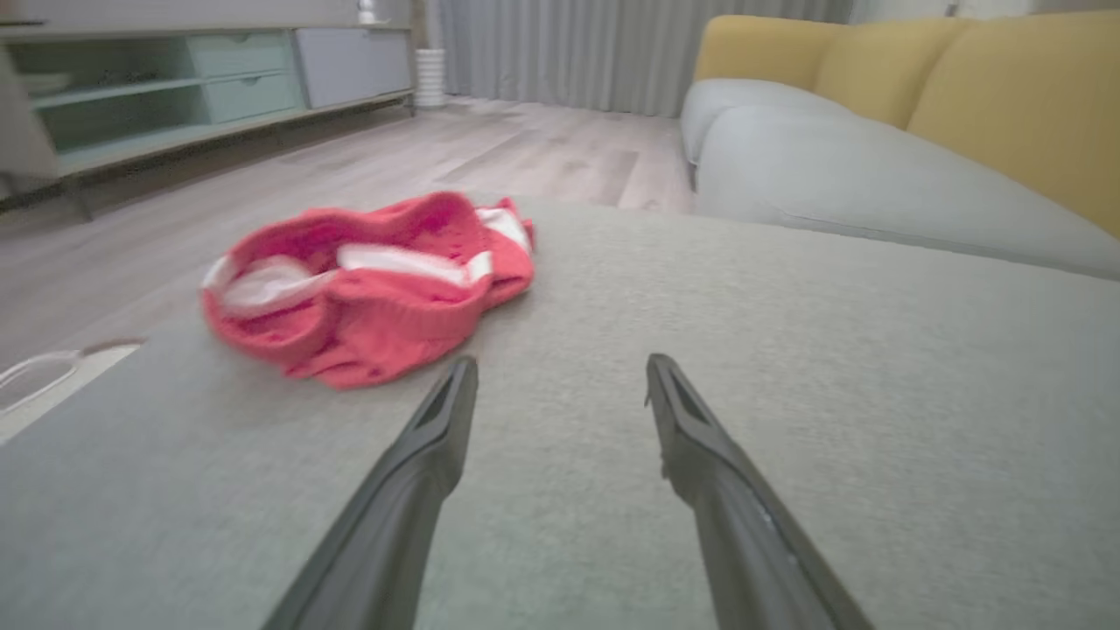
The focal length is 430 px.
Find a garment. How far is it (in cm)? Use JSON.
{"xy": [347, 294], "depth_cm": 19.2}
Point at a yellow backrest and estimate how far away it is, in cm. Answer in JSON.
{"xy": [1020, 94], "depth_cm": 87.0}
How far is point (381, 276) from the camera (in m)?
0.219
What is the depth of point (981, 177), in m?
0.696
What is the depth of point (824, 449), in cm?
17.8
